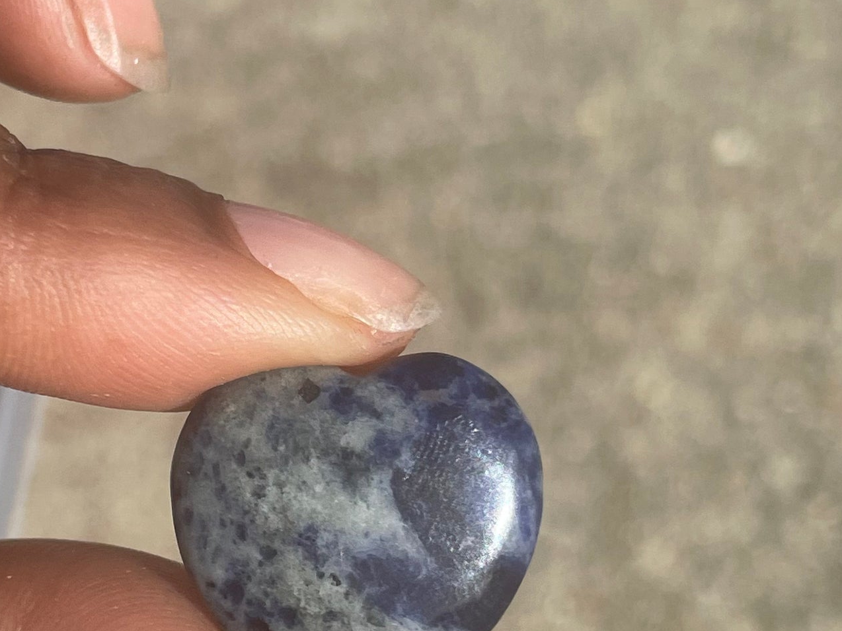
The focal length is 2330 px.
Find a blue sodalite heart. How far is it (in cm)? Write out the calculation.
Location: (359, 519)
Endpoints: (180, 546), (540, 495)
Apparent size = √((540 - 180)² + (546 - 495)²) = 364 px
Actual size ≈ 2.2 cm
Distance = focal length × actual size / apparent size = 2330 × 2.2 / 364 = 14.1 cm
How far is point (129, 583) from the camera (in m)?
0.147
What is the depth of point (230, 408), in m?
0.143
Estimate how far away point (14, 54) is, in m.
0.153
